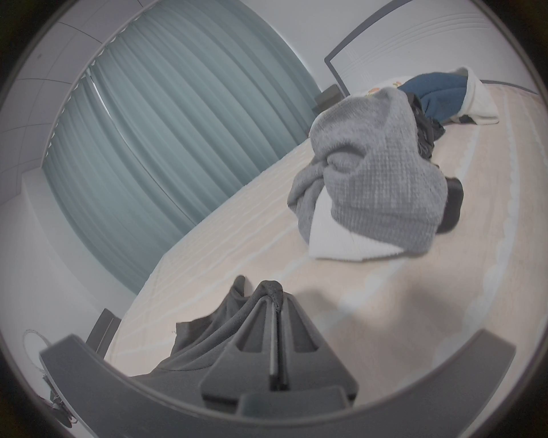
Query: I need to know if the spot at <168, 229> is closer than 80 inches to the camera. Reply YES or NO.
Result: YES.
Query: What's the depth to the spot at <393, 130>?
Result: About 2.9 inches.
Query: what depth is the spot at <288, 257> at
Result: About 7.5 inches.
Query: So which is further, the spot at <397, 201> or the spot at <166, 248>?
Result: The spot at <166, 248>.
